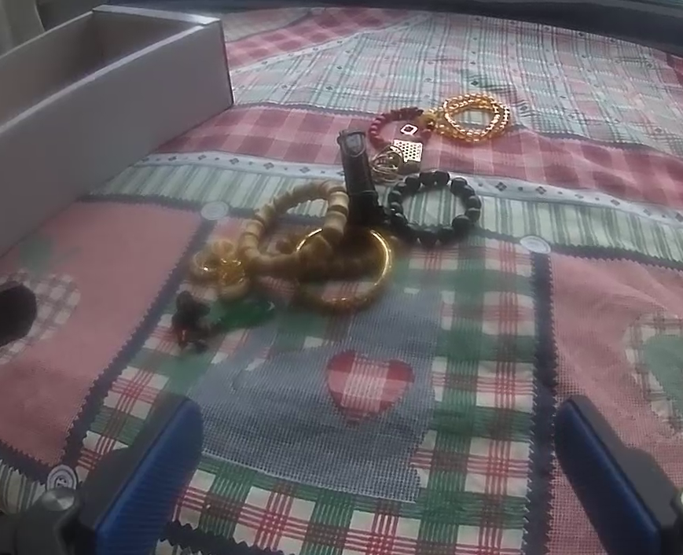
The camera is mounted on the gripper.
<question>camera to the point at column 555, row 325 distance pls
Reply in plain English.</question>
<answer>The depth of the point at column 555, row 325 is 0.275 meters.</answer>
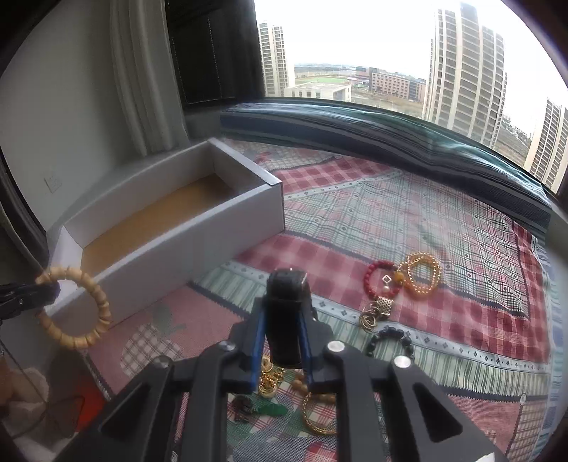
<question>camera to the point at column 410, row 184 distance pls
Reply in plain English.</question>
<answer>The depth of the point at column 410, row 184 is 0.466 meters.</answer>
